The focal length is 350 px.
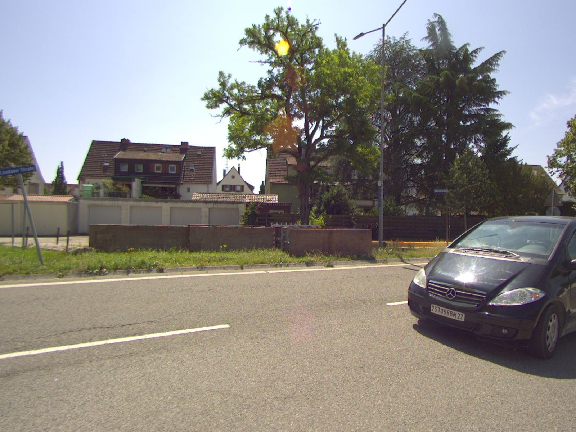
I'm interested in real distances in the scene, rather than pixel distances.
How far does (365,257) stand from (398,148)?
74.1 ft

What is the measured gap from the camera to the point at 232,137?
62.8 ft

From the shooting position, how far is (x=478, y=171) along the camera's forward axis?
23.3 meters

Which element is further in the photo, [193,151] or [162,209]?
[193,151]

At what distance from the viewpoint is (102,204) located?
2797 centimetres

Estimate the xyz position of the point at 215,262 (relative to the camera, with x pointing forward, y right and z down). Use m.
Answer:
(9.51, -1.93, 1.20)

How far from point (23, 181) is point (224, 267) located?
16.2 meters

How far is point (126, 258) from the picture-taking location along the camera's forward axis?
8673mm

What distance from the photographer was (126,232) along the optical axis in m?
11.8

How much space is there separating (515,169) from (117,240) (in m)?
29.8

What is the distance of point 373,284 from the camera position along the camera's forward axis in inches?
293

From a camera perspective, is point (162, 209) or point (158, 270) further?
point (162, 209)

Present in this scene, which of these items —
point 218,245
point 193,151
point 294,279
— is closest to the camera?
point 294,279

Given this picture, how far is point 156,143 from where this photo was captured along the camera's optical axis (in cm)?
5111

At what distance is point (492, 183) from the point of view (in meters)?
29.0

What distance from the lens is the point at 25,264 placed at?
26.4 feet

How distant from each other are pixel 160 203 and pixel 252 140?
12805 millimetres

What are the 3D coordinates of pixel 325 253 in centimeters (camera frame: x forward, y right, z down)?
(1133, 122, 117)

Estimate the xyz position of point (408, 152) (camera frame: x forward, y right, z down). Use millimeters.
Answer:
(35104, 12145, -6159)

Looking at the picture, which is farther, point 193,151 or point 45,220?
point 193,151

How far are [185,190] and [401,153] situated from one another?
2823cm

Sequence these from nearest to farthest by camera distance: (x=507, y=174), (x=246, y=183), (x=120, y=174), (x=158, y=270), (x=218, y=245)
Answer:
(x=158, y=270) < (x=218, y=245) < (x=507, y=174) < (x=120, y=174) < (x=246, y=183)

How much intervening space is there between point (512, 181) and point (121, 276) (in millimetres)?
30155
